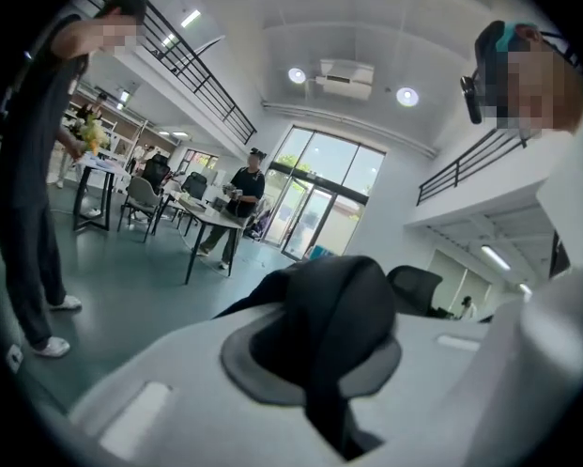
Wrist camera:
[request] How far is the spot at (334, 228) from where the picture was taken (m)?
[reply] Somewhere near 4.028 meters.
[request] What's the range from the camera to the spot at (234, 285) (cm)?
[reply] 176.0 centimeters from the camera.
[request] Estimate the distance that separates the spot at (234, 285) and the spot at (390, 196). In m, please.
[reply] roughly 4.232 meters
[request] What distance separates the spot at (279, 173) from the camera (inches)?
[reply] Somewhere near 183.6 inches.
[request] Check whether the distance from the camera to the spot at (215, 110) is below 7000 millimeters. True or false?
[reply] true
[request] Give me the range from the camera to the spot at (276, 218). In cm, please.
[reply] It's 456.2 centimeters away.
